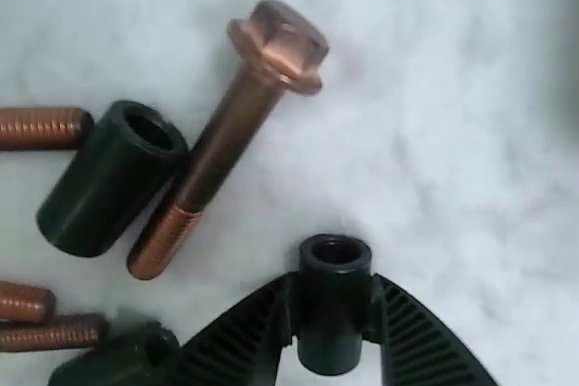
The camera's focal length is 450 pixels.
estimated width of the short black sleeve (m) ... 0.02
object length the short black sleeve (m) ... 0.04
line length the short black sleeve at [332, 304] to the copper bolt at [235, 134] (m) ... 0.05
